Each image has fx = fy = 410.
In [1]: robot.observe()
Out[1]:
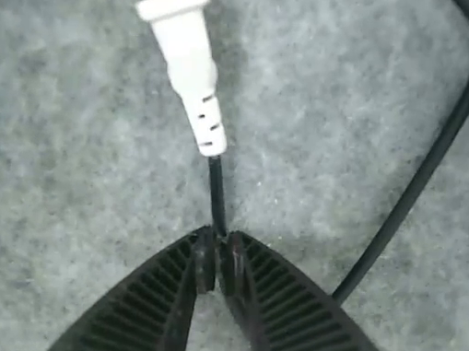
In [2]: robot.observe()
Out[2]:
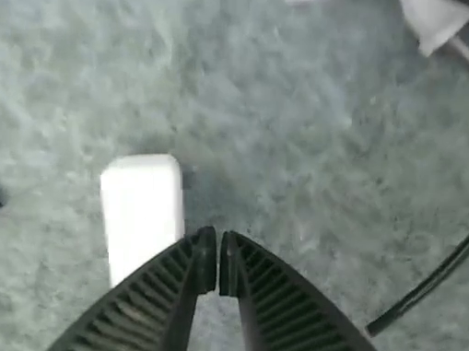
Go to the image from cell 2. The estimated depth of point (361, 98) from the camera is 5.3 inches.
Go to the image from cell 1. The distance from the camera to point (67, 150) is 4.3 inches.
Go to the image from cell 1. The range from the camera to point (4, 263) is 4.6 inches.
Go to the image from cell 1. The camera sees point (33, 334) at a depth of 4.9 inches.
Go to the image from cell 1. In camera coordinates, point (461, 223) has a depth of 5.0 inches.
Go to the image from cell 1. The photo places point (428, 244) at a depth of 5.0 inches.
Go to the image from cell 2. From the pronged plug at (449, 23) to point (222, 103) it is 2.8 inches.
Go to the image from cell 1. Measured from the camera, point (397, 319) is 5.3 inches away.
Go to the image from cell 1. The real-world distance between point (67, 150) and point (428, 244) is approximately 4.3 inches.
